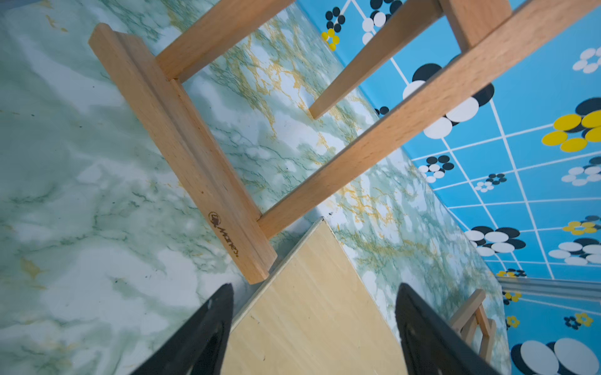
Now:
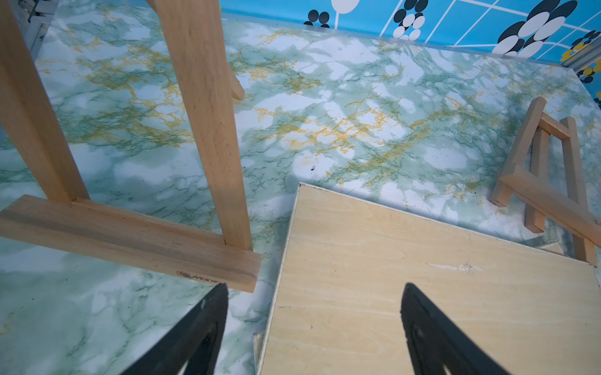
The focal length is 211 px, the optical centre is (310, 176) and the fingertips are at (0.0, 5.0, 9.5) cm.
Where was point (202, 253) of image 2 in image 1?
[238, 213]
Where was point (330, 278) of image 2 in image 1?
[302, 322]
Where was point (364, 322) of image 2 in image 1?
out of view
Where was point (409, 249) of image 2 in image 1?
[366, 343]
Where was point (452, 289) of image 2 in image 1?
out of view
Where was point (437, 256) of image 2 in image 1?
[381, 367]
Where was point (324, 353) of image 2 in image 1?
out of view
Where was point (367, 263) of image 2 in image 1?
[334, 331]
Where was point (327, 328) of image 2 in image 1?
[275, 371]
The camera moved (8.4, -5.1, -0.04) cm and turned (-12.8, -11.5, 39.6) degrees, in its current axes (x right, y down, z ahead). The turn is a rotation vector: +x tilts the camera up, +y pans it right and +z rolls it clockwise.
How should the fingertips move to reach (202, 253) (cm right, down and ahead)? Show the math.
Same point in image 1: (238, 213)
Lens distortion: small
Corrected for the turn = (238, 213) rotated by (12.8, 11.5, -39.6) degrees = (303, 190)
Parallax in x = 303 - 202 = 101 px
Pixels from centre = 303 - 310 = -7 px
Depth = (focal length · move right - pixels from centre · move ahead) / parallax = (211 · 8.4 - (-7) · (-0.04)) / 101 = (1772.4 - 0.28) / 101 = 1772.12 / 101 = 17.5 cm
Right of the camera ≈ -9.0 cm
Down from the camera ≈ 6.0 cm
From the fingertips = (right, down, depth) - fingertips = (-9.0, 6.0, 17.5) - (0.0, 5.0, 9.5) = (-9.0, 1.0, 8.0) cm
Between the fingers? no
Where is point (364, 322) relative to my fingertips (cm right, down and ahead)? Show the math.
Same point in image 1: out of view, so can't triangulate
Estimated depth ≈ 22.4 cm
Right of the camera ≈ 5.7 cm
Down from the camera ≈ 14.6 cm
From the fingertips = (right, down, depth) - fingertips = (5.7, 14.6, 22.4) - (0.0, 5.0, 9.5) = (5.7, 9.6, 12.9) cm
Between the fingers? no
